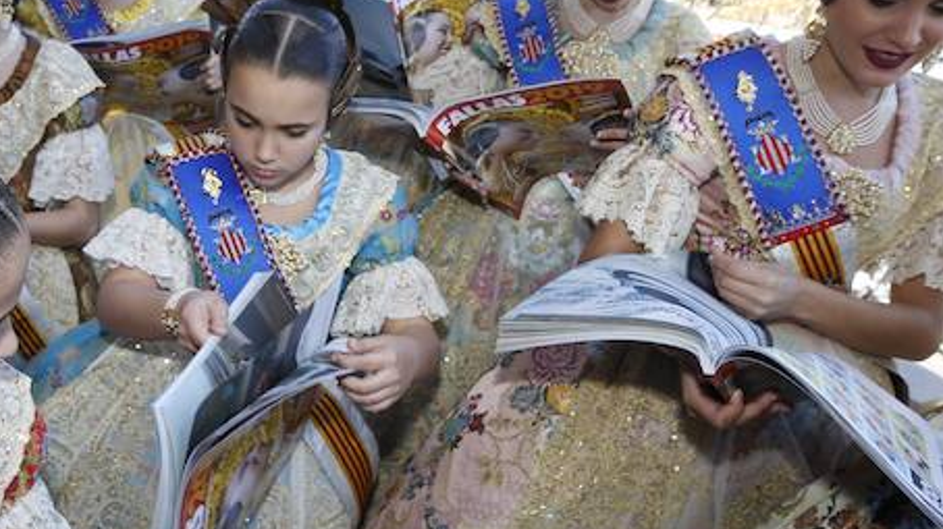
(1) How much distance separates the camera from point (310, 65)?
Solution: approximately 3.9 ft
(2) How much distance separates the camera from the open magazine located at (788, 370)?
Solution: approximately 2.9 ft
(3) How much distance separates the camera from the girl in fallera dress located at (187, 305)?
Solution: approximately 3.7 ft
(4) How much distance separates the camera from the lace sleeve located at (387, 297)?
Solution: approximately 4.1 ft
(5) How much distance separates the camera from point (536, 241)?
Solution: approximately 5.1 ft
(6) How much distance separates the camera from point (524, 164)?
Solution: approximately 5.2 ft
